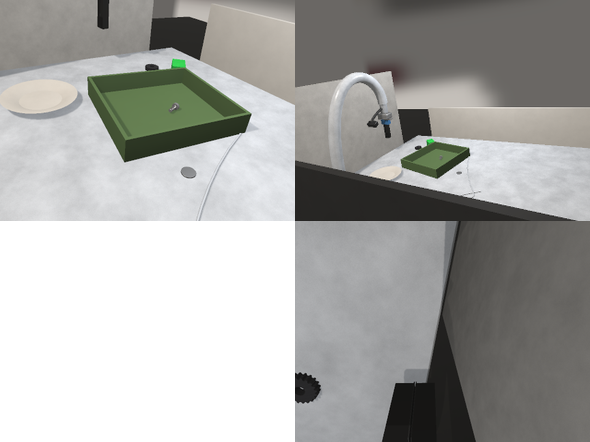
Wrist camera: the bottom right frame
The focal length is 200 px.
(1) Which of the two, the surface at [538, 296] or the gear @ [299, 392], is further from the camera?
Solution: surface at [538, 296]
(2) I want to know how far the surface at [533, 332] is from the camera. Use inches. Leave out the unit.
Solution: 11.9
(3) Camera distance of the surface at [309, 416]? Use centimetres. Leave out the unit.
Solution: 25.9
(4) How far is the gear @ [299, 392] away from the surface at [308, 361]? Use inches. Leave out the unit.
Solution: 1.8
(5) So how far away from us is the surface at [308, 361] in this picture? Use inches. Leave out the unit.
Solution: 8.7
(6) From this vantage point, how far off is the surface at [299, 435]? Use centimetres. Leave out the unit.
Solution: 27.3
